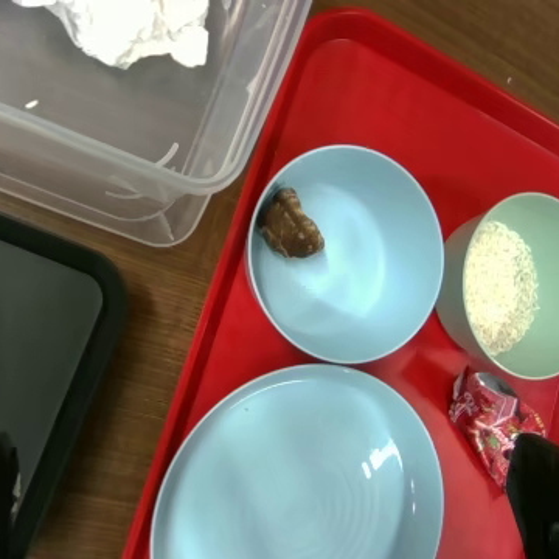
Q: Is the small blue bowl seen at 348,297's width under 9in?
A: Yes.
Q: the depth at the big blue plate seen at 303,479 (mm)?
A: Approximately 311mm.
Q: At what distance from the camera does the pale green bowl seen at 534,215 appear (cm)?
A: Approximately 34.4cm.
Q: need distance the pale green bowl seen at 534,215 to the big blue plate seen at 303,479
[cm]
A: Approximately 23.5cm.
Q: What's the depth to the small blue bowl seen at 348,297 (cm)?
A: Approximately 32.3cm.
